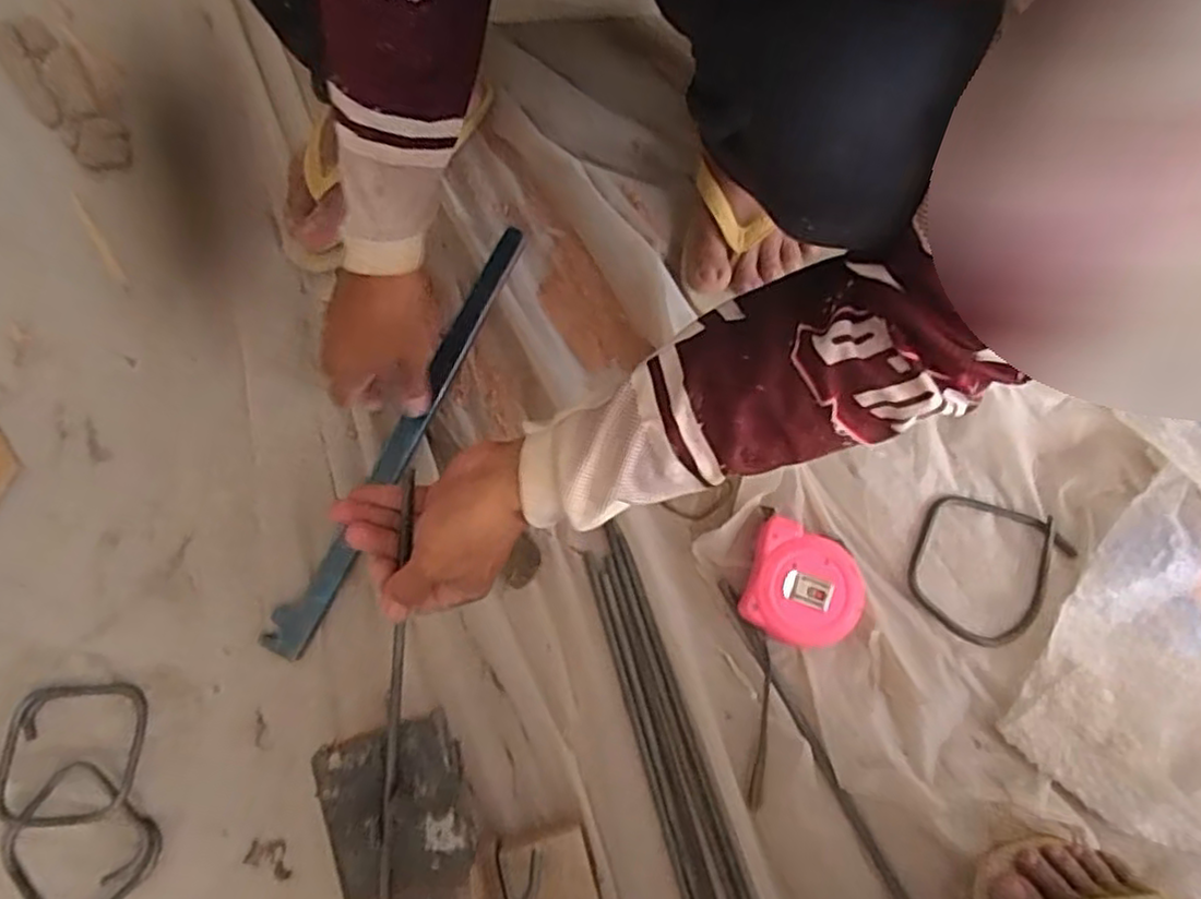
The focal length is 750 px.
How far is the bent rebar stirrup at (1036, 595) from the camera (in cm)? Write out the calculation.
Edges: (1048, 515), (965, 641)
Physical size across the view: about 12.1 cm
Apparent size = sqrt((1048 - 965)^2 + (641 - 515)^2) = 151 px
Depth = focal length * physical size / apparent size = 750 * 12.1 / 151 = 60.1 cm
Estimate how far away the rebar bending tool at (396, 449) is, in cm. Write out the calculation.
Edges: (521, 231), (276, 654)
Physical size across the view: about 39.2 cm
Apparent size = sqrt((521 - 276)^2 + (654 - 231)^2) = 489 px
Depth = focal length * physical size / apparent size = 750 * 39.2 / 489 = 60.1 cm
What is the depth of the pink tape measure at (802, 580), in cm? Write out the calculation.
Edges: (752, 562), (862, 617)
Physical size across the view: about 9.4 cm
Apparent size = sqrt((862 - 752)^2 + (617 - 562)^2) = 123 px
Depth = focal length * physical size / apparent size = 750 * 9.4 / 123 = 57.3 cm
